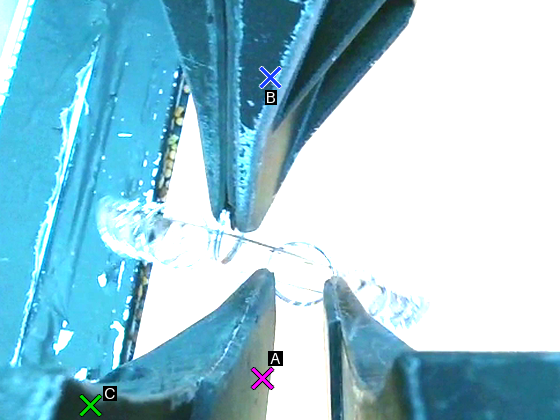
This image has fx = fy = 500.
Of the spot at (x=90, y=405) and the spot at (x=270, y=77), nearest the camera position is the spot at (x=90, y=405).
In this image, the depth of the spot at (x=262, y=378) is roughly 12.4 centimeters.
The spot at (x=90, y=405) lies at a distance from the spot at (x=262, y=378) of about 8.7 centimeters.
